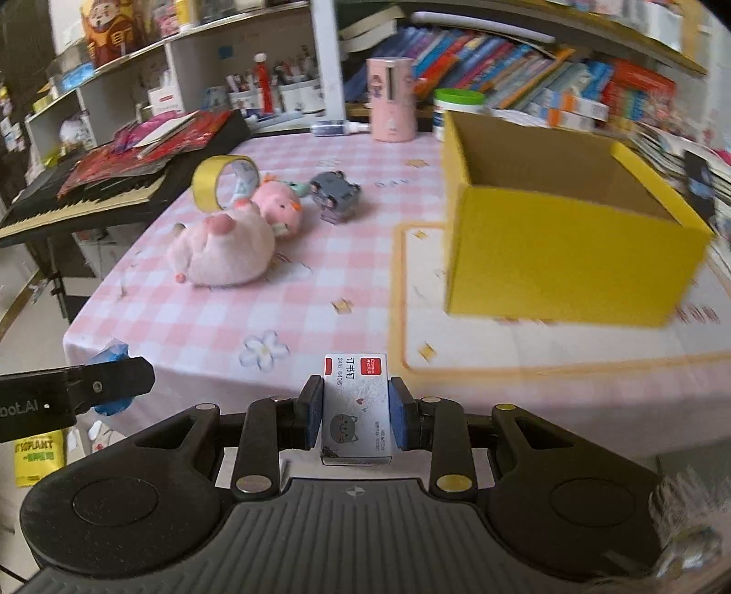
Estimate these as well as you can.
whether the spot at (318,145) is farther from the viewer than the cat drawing yes
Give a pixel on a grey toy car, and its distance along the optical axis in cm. (333,194), 36.9 cm
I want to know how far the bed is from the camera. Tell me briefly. No bed in view, so I can't say.
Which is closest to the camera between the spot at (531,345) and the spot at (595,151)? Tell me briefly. That would be the spot at (531,345).
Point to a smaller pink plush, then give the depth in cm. (278,205), 35.5 cm
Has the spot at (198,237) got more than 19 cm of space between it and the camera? yes
